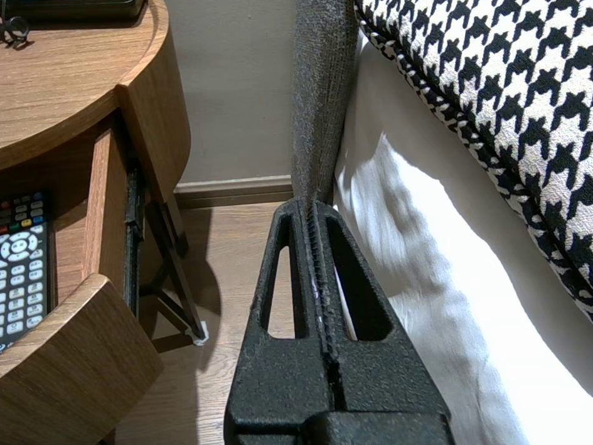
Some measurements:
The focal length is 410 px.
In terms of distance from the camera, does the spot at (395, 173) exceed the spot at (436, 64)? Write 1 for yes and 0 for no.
1

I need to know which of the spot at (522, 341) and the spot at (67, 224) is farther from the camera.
The spot at (67, 224).

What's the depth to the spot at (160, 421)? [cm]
71.3 cm.

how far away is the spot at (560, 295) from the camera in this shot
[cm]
22.8 cm.

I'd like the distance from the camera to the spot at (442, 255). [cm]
30.0 cm.

